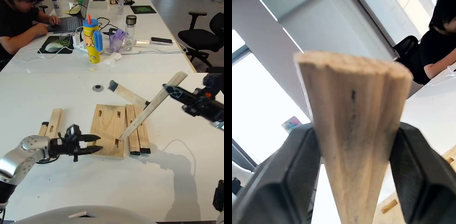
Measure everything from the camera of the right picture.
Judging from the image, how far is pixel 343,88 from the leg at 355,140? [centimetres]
2.8 cm
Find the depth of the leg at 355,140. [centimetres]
7.2 cm
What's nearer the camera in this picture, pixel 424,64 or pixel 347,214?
Pixel 347,214
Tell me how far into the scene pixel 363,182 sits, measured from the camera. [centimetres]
8.8 cm
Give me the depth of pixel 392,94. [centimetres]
6.2 cm
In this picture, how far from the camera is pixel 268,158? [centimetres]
6.2 cm
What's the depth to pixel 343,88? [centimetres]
6.1 cm
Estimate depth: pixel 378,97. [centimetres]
6.2 cm
